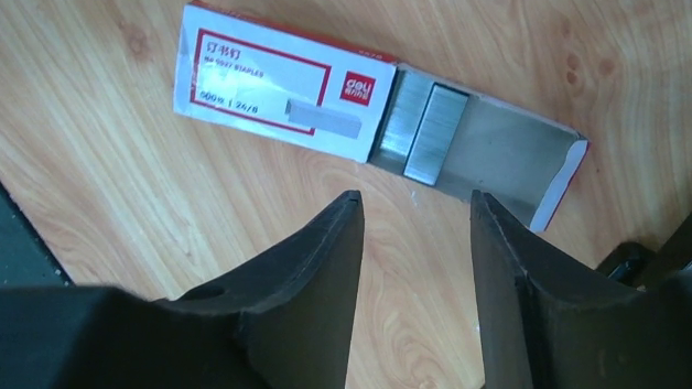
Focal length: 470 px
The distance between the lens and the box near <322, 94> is 15.9 cm.
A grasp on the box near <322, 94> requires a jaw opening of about 3.9 cm.
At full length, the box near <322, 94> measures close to 13.4 cm.
